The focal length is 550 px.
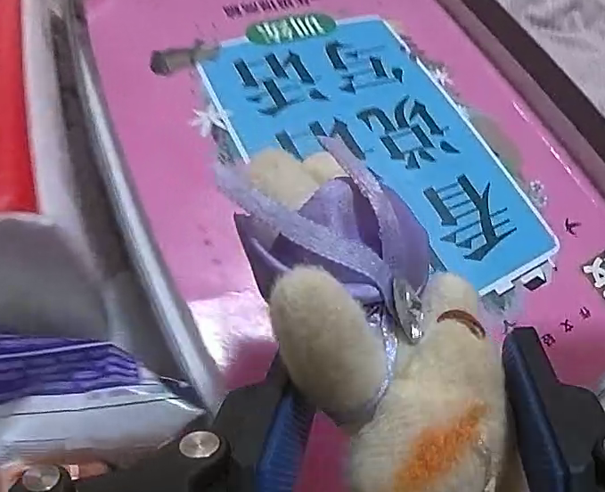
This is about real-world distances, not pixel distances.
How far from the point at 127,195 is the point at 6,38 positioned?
0.279ft

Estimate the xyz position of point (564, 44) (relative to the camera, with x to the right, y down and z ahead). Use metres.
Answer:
(0.169, -0.133, 0.312)

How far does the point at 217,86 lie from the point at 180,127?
0.030 m

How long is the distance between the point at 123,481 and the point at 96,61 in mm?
215

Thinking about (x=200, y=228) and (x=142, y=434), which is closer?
(x=142, y=434)

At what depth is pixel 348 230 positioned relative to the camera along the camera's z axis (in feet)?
0.381

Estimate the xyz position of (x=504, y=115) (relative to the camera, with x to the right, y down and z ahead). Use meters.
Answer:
(0.106, -0.069, 0.269)

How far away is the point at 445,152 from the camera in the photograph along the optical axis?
248 millimetres

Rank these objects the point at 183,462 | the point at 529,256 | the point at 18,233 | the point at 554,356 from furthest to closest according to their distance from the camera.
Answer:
the point at 529,256 > the point at 554,356 > the point at 18,233 > the point at 183,462

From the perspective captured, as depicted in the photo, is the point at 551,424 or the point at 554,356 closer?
the point at 551,424

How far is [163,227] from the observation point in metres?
0.206

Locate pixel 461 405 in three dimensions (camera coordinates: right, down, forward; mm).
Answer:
(27, 29, 91)

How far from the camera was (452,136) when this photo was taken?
0.833 feet

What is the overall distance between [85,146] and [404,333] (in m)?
0.170

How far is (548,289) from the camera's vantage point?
0.219m

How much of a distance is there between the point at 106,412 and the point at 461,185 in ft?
0.587

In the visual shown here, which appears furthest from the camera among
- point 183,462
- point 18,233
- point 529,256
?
point 529,256

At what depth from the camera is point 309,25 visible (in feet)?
0.911

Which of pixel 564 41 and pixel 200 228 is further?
pixel 564 41

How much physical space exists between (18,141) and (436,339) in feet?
0.362

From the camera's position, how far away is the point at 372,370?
3.71 inches

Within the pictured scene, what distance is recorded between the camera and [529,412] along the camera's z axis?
84mm

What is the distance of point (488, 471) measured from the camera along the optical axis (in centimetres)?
8.5
